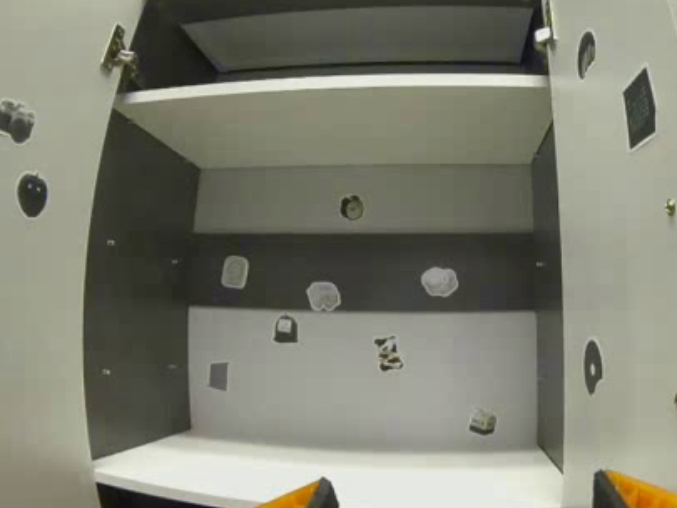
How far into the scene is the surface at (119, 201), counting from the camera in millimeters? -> about 591 mm
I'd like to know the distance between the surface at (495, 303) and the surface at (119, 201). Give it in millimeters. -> about 509 mm
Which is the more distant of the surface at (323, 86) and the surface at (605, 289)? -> the surface at (323, 86)
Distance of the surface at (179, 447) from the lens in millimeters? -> about 648 mm
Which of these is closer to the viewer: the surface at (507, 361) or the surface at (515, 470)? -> the surface at (515, 470)
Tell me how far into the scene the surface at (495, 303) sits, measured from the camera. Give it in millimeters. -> about 706 mm
